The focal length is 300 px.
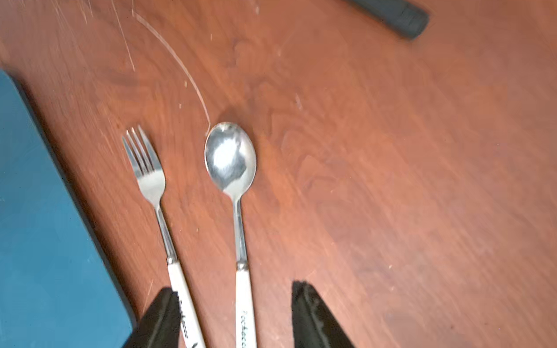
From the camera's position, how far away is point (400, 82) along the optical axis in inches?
8.01

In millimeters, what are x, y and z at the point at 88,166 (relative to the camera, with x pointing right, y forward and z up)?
(-159, 230, 5)

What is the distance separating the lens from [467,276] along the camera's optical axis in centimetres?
20.5

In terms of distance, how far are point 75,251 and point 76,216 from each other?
0.085 feet

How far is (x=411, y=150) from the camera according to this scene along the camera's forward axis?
20.5 cm

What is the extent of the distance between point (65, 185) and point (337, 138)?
0.707ft

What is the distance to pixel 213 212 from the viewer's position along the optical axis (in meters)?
0.221

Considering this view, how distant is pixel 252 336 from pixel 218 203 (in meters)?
0.085

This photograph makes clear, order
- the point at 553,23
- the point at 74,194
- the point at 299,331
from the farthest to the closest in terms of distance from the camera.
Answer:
the point at 74,194 → the point at 553,23 → the point at 299,331

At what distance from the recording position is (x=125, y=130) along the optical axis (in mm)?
225

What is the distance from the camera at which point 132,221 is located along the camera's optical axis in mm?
229

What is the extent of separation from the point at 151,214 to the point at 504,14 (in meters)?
0.272

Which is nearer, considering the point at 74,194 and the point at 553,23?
the point at 553,23

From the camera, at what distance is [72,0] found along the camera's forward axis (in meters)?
0.226

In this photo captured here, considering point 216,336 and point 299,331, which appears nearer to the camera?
point 299,331

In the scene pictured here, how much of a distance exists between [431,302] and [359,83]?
136 mm

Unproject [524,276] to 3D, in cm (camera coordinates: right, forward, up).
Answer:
(14.2, 20.3, -5.4)

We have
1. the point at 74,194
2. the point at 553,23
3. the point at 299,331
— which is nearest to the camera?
the point at 299,331

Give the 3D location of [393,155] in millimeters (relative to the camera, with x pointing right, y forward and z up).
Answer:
(73, 206, 13)

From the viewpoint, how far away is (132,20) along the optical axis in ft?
0.723

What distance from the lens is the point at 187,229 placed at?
0.734ft

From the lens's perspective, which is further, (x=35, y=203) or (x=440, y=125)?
(x=35, y=203)
